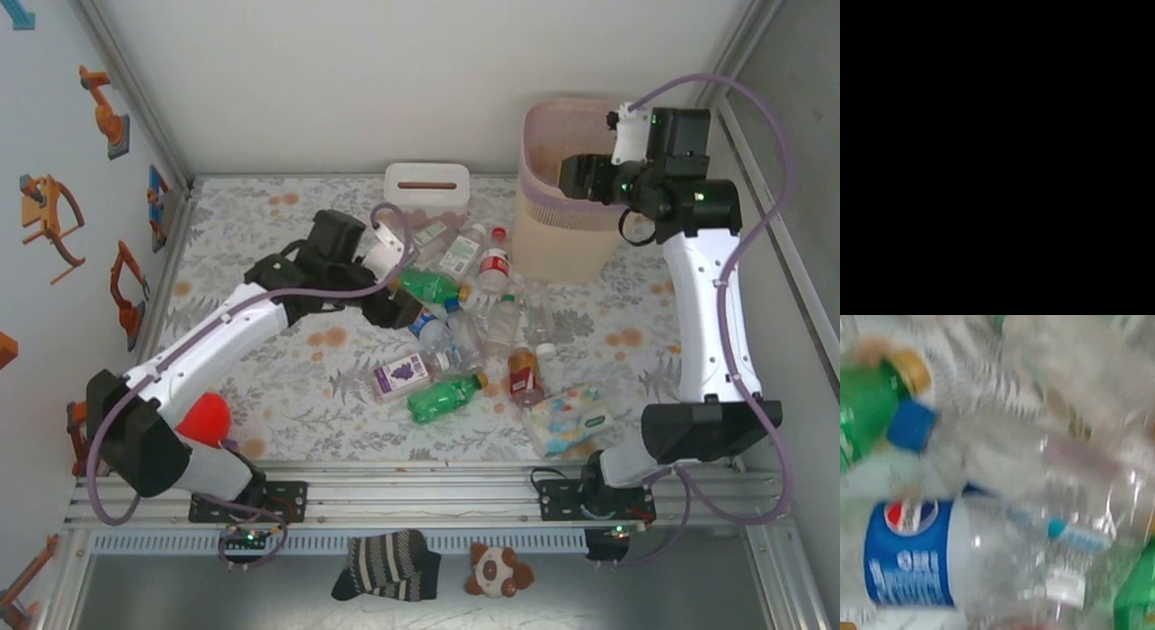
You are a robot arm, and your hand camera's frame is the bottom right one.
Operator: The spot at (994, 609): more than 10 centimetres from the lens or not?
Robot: yes
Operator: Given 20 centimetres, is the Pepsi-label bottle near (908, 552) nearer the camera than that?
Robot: no
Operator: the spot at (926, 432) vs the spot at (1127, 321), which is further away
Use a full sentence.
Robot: Between the spot at (926, 432) and the spot at (1127, 321), the one lying at greater depth is the spot at (1127, 321).
